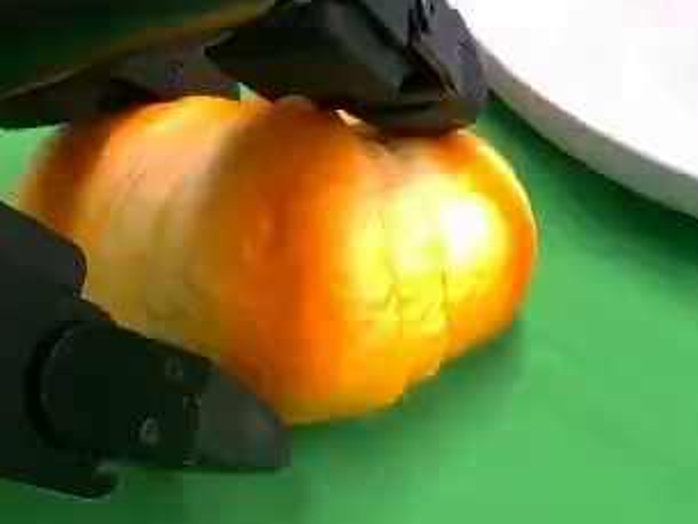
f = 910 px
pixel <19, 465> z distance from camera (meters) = 0.09
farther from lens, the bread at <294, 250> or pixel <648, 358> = pixel <648, 358>
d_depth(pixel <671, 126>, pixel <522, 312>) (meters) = 0.05
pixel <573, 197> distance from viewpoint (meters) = 0.22
